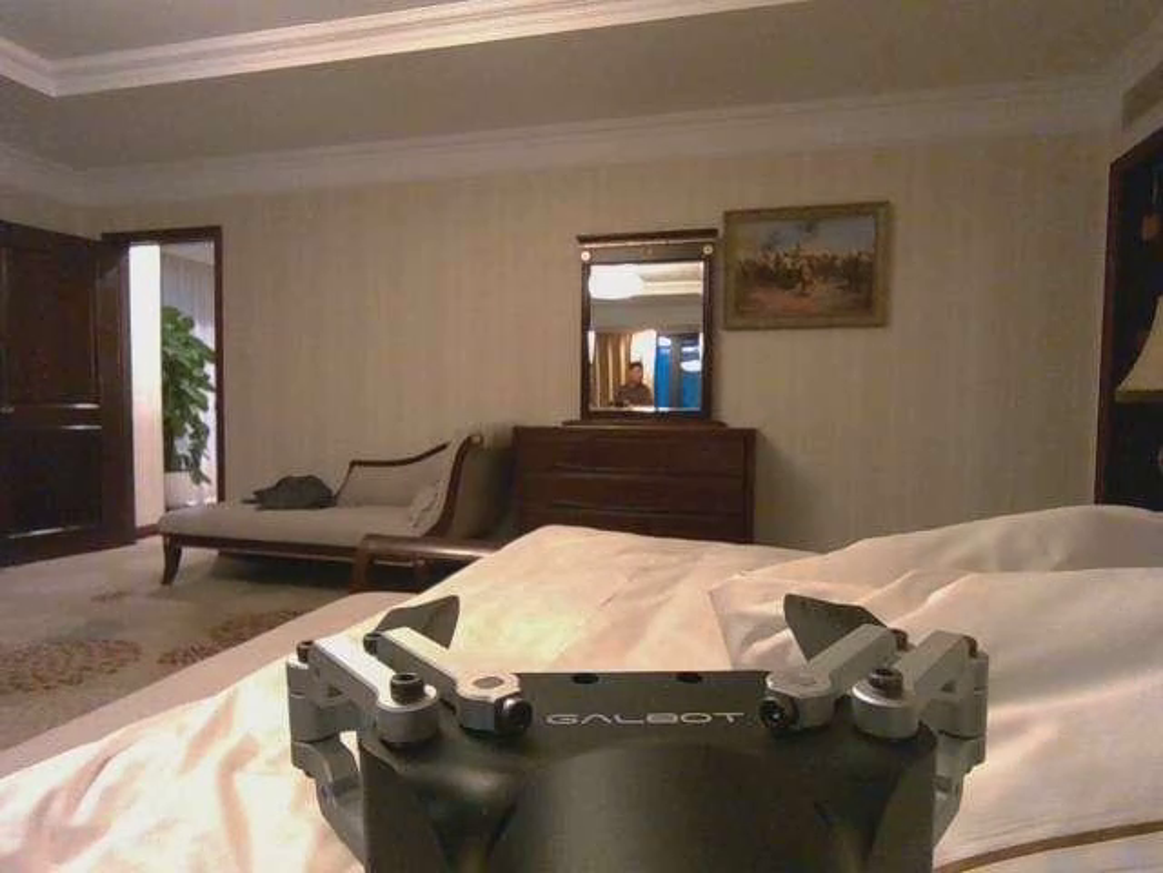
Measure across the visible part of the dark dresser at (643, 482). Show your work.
Physical size ≈ 110.7 cm
Endpoints: (515, 482), (753, 482)
Apparent size = 753 − 515 = 238 px
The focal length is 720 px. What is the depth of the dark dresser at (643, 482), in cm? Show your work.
Depth = focal length × physical size ÷ apparent size = 720 × 110.7 ÷ 238 = 334.9 cm
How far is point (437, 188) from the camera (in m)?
3.93
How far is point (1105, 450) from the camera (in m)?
3.10
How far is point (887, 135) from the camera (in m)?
3.38
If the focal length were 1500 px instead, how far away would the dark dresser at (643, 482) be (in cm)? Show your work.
Depth = focal length × physical size ÷ apparent size = 1500 × 110.7 ÷ 238 = 697.7 cm
